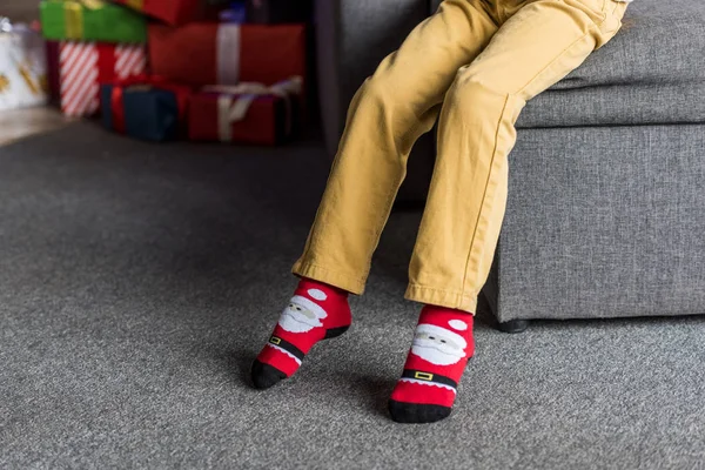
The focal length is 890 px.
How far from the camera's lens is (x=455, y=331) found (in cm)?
101

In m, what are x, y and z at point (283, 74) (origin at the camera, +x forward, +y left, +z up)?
(2.58, 0.20, 0.47)

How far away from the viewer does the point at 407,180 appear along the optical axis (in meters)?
1.70

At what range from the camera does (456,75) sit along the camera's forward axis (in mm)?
1048

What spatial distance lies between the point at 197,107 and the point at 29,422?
1.53 m

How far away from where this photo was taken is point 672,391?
1.03 metres

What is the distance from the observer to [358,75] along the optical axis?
5.27ft

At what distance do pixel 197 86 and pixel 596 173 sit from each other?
172 cm

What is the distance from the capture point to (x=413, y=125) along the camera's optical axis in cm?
111

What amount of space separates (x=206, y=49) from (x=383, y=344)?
163cm

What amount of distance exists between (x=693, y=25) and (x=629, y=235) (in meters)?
0.28

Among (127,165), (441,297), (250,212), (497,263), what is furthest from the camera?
(127,165)

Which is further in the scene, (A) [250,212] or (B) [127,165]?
(B) [127,165]

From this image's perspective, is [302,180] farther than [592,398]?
Yes

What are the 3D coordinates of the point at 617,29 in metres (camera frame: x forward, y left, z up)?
(1.15, -0.34, 0.26)

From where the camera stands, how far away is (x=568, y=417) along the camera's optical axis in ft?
3.19

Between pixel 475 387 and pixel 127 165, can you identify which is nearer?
pixel 475 387

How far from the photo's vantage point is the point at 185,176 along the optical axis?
2.07 meters

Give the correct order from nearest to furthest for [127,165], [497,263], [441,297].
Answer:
[441,297]
[497,263]
[127,165]

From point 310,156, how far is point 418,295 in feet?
4.31

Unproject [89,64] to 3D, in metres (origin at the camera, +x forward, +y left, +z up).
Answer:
(2.70, 0.80, 0.52)

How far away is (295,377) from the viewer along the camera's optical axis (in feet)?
3.54

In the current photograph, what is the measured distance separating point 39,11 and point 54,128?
55cm
